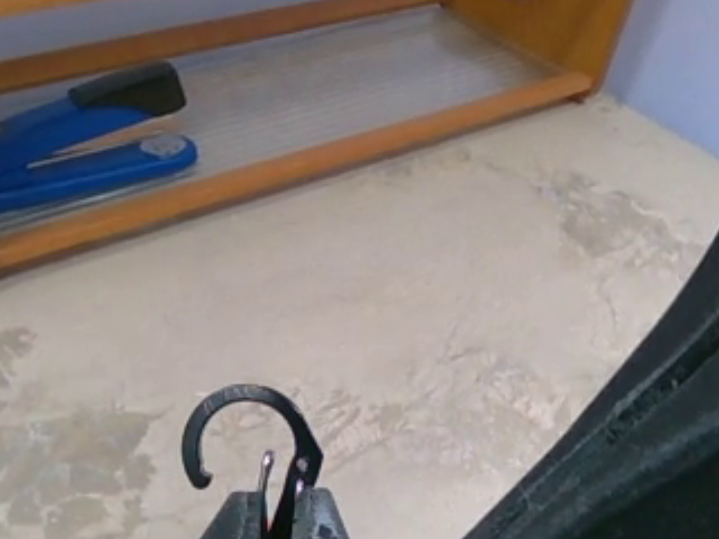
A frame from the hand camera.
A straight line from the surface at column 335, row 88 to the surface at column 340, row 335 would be 10.3 inches long.
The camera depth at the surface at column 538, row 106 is 26.8 inches.
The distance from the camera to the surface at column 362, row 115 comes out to 25.8 inches.
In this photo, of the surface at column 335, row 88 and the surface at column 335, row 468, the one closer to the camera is the surface at column 335, row 468.
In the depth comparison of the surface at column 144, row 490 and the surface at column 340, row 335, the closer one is the surface at column 144, row 490.
